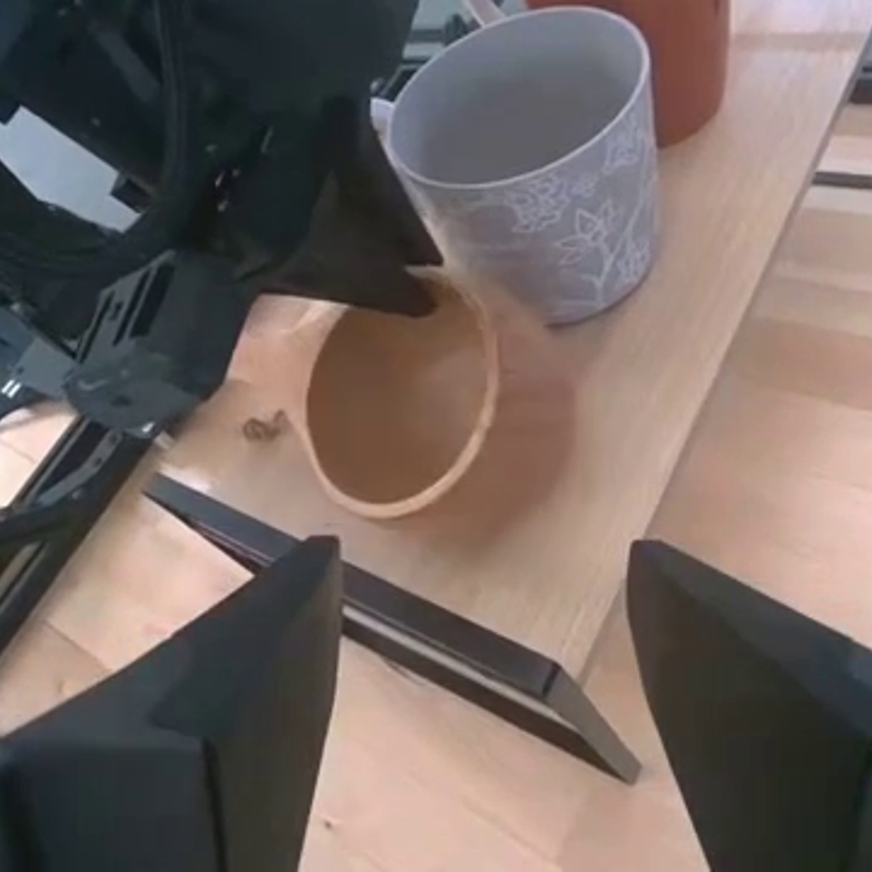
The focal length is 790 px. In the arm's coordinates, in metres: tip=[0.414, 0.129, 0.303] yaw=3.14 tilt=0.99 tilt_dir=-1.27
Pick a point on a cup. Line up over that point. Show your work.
Cup: pixel (519, 141)
Going straight down, the gripper lands at: (734, 819)
Offset right in the picture ≈ -0.022 m
Offset up in the picture ≈ 0.258 m
Picture right, in the arm's axes = (cos(yaw), sin(yaw)) = (cos(3.14), sin(3.14)) = (-1.000, 0.002)
Picture up, in the arm's axes = (-sin(yaw), cos(yaw)) = (-0.002, -1.000)
Move = offset right × picture right + offset up × picture up = -0.022 × (-1.000, 0.002) + 0.258 × (-0.002, -1.000) = (0.021, -0.258) m
Goal = tip + move = (0.414, 0.129) + (0.021, -0.258) = (0.435, -0.129) m
Length of the move = √(0.021² + (-0.258)²) = 0.259 m
Lined up before the move (within 0.02 m)? 0.259 ≥ 0.02, so no
